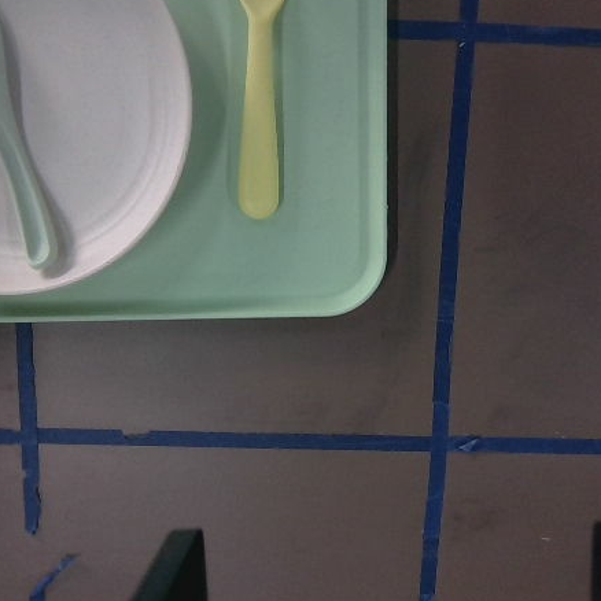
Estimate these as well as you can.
Q1. Alignment to the plate at 99,69, two components please: lateral and vertical. Measure in inches. No need to be exact.
A1. 6 in left, then 7 in up

Q2. Going 20 in along the direction the fingers point: short of the plate at 99,69 still? (yes/no)
A2. No

